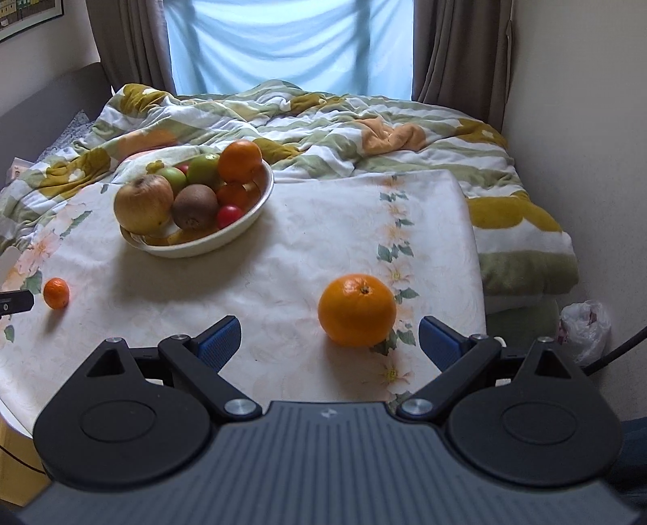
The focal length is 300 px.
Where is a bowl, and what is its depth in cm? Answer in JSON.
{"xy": [210, 243], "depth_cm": 27.1}
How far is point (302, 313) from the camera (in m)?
0.25
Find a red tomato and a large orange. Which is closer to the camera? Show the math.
Red tomato: pixel (230, 214), depth ≈ 29.9 cm
Large orange: pixel (356, 309), depth ≈ 20.2 cm
Depths: 20.2 < 29.9
Closer: large orange
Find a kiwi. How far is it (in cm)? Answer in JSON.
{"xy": [194, 210], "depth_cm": 29.3}
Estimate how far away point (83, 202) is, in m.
0.39
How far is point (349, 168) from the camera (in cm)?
73.6
